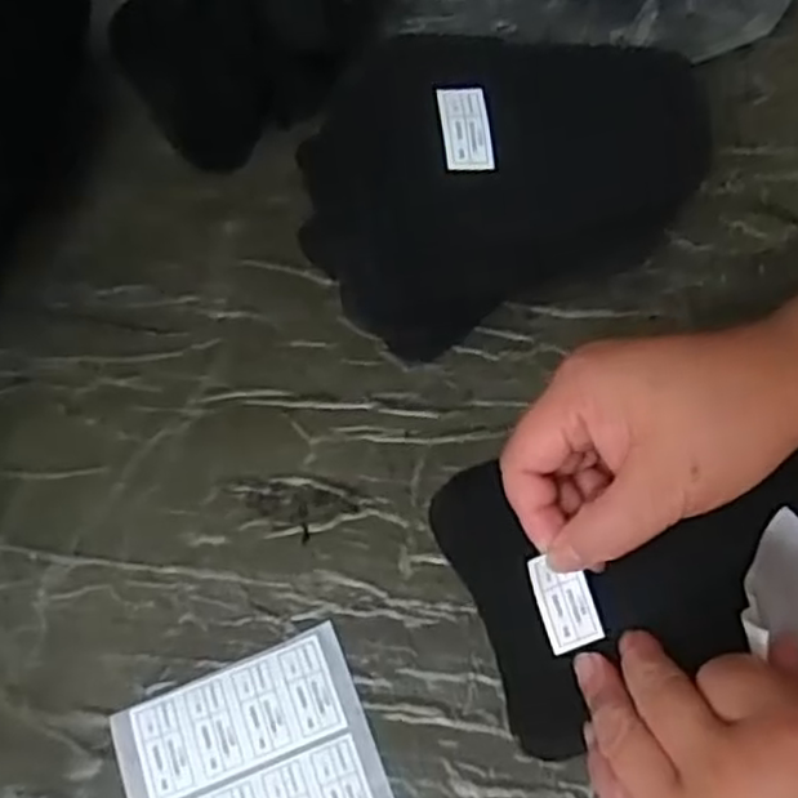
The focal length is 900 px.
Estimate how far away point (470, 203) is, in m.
0.381
